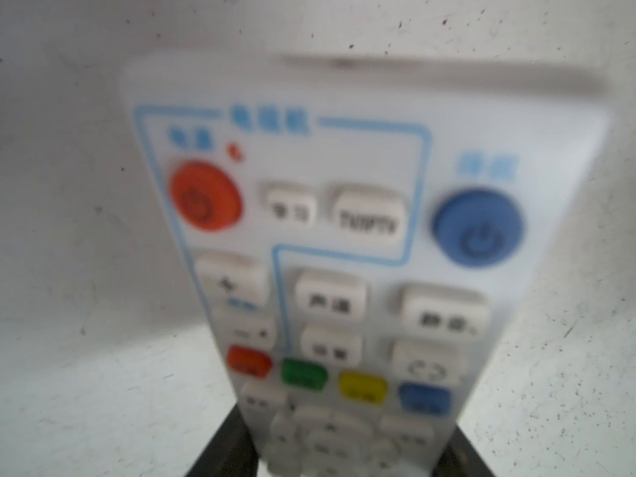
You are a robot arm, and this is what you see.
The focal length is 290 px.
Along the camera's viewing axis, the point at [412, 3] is 4.1 inches out.
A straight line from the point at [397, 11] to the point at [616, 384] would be 9.7 inches long.
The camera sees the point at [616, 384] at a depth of 6.9 inches.
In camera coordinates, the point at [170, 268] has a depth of 4.5 inches.
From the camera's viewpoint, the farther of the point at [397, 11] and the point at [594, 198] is the point at [594, 198].
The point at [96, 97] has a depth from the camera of 3.8 inches.
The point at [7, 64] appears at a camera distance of 3.6 inches.
